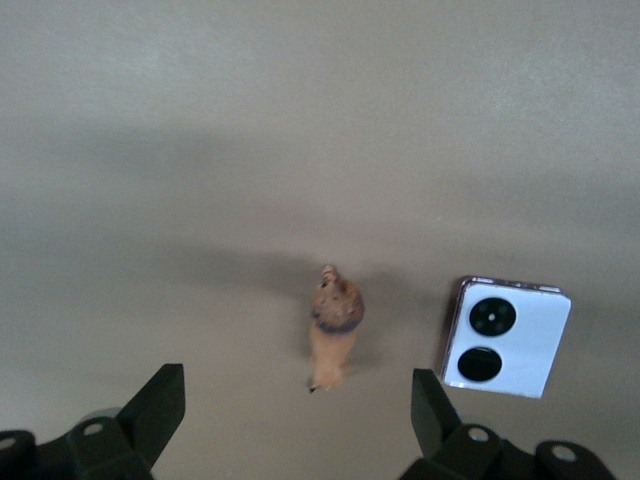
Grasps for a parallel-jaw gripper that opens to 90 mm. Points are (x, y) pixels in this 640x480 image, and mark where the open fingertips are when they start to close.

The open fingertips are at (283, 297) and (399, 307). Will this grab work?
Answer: Yes

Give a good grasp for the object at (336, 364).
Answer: [[297, 322], [372, 333]]

